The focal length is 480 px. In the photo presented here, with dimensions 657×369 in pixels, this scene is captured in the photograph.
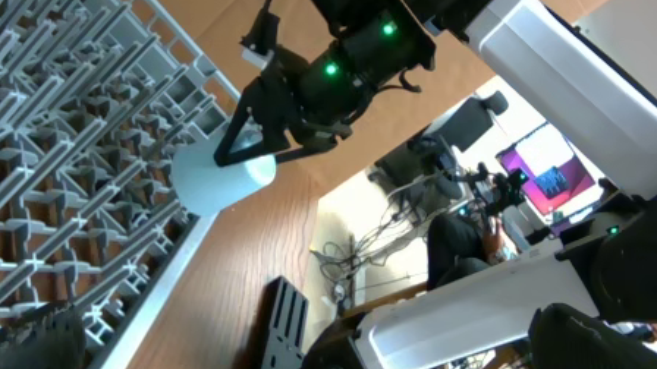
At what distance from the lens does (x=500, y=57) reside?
369 mm

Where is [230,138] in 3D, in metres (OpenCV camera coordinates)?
(-0.091, -0.043, 0.437)

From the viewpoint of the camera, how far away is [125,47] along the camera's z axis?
655 millimetres

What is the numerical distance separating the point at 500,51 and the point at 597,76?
0.072 metres

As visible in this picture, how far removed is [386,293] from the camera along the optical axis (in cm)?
297.0

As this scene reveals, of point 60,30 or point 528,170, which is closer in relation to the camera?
point 60,30

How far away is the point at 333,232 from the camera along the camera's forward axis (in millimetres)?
3077

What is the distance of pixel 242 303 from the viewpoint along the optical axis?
0.612 m

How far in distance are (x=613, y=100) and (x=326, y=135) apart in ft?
0.762

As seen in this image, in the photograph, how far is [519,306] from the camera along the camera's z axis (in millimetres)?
397

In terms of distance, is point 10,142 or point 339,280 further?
point 339,280

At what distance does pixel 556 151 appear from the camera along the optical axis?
2819mm

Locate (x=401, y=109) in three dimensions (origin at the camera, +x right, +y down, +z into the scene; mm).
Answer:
(141, -148, 931)

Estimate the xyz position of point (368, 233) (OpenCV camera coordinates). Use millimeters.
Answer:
(283, 346, 3429)

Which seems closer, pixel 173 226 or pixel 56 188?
pixel 56 188

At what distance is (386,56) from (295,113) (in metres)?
0.091

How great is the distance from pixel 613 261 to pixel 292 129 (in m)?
0.272

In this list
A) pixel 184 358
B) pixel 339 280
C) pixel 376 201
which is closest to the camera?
pixel 184 358

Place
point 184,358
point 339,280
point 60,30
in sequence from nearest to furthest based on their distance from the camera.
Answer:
point 184,358 → point 60,30 → point 339,280

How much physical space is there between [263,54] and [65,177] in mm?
234

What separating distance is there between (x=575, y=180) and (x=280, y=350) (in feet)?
8.803

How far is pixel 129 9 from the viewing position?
0.639 metres

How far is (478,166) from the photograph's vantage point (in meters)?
2.717
